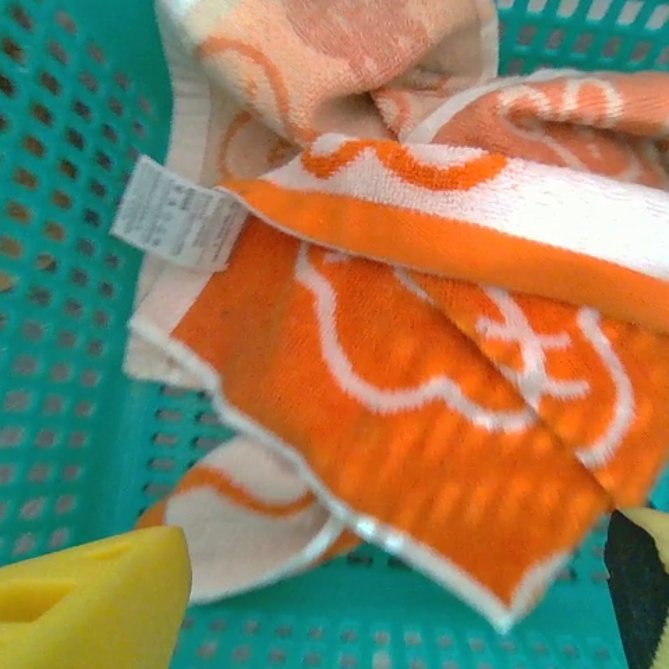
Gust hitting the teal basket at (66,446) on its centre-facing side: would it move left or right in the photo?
Left

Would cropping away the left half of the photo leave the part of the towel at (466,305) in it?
Yes

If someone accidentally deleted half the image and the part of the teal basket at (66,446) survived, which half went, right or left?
Right

